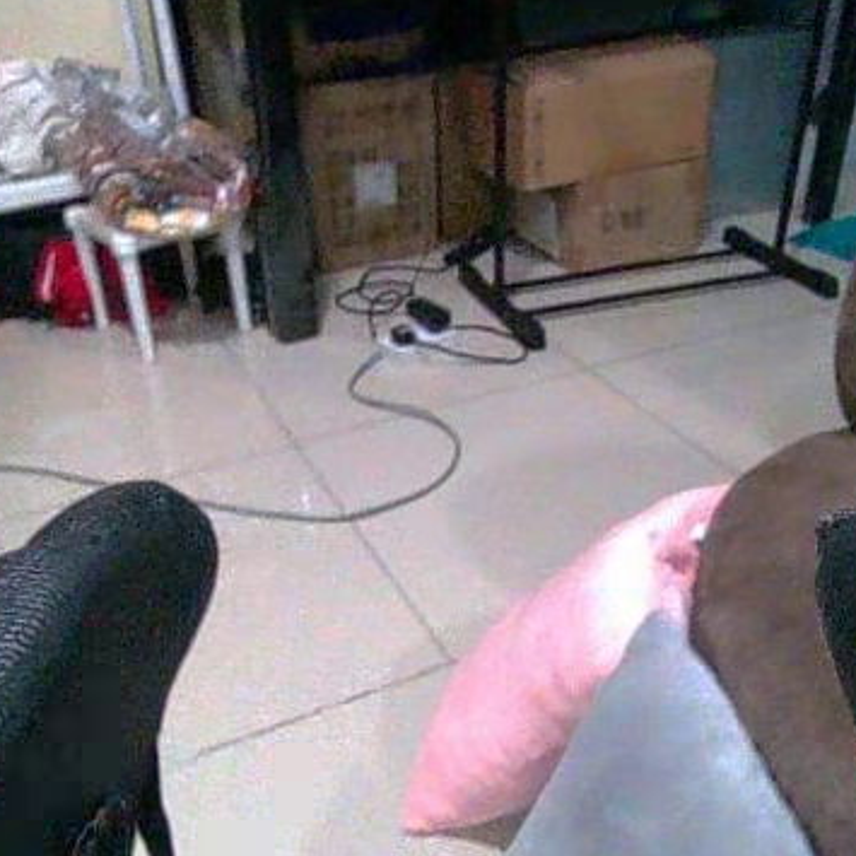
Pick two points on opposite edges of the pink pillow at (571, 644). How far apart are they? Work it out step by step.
Real size ≈ 44.0 cm
Edge pixels: (412, 831), (703, 489)
Size in pixels = √((703 − 412)² + (831 − 489)²) = 449 px
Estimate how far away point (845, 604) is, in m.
0.099
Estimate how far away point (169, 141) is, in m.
1.720
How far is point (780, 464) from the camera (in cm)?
82.5
